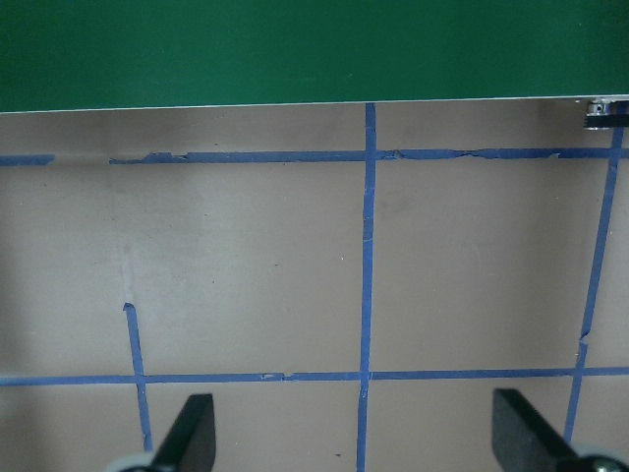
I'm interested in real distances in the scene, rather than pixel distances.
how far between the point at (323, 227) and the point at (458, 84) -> 183 millimeters
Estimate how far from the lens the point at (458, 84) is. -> 351 millimeters
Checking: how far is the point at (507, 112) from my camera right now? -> 431 millimeters
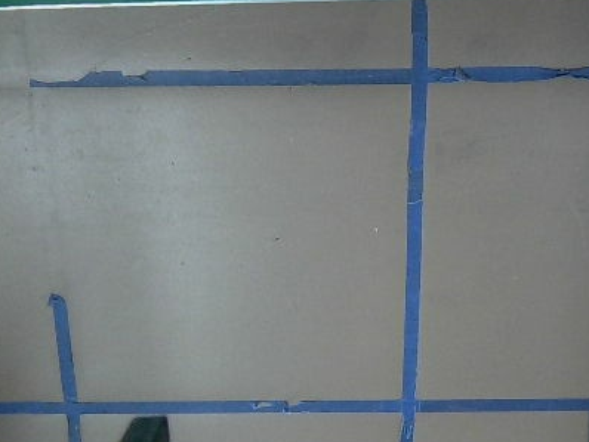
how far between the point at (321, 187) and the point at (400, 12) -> 124 millimeters
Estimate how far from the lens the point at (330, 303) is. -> 485 millimeters
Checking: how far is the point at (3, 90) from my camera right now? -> 446 millimeters
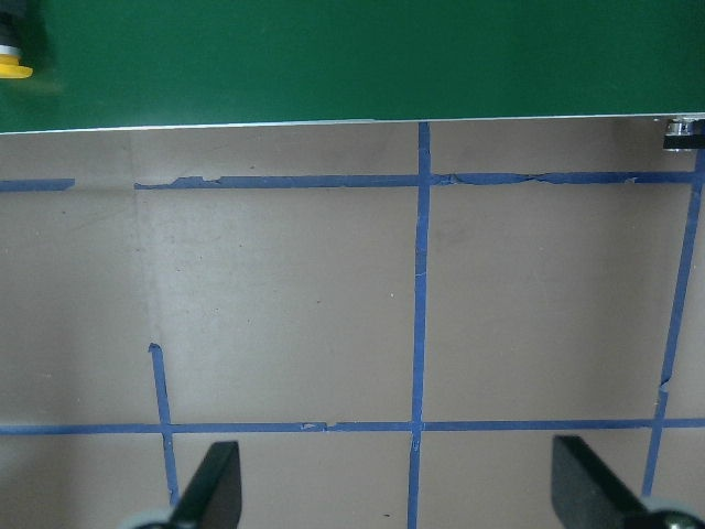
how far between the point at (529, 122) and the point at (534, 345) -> 203 millimeters
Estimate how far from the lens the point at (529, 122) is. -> 429 millimeters
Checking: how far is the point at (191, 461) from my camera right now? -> 513 millimeters
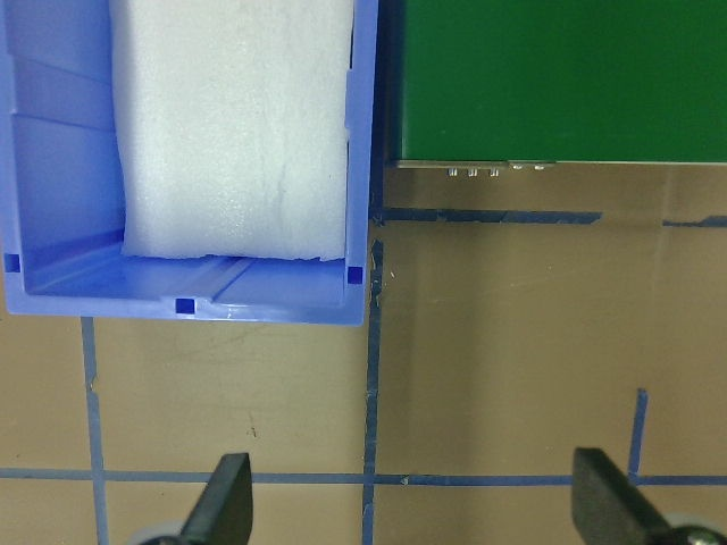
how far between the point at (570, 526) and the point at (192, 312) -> 407 millimeters
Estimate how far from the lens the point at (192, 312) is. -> 298 millimeters
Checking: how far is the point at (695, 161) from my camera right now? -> 356 millimeters
